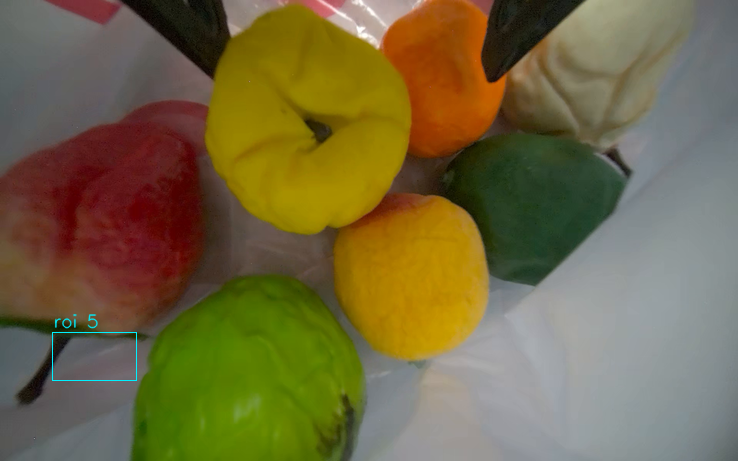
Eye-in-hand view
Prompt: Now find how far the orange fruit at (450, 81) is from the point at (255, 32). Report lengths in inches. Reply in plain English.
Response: Straight line: 2.7 inches.

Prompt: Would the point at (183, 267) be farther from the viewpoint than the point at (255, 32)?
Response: Yes

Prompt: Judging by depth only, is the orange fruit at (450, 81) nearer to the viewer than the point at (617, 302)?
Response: Yes

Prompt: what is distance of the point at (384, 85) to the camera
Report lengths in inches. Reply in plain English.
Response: 3.0 inches or so.

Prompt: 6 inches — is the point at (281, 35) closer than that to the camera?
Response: Yes

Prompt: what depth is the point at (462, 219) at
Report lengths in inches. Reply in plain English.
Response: Its depth is about 3.7 inches.

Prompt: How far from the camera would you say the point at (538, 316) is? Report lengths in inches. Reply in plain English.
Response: Roughly 6.6 inches.

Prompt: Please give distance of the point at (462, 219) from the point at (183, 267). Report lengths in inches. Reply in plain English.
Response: About 4.1 inches apart.

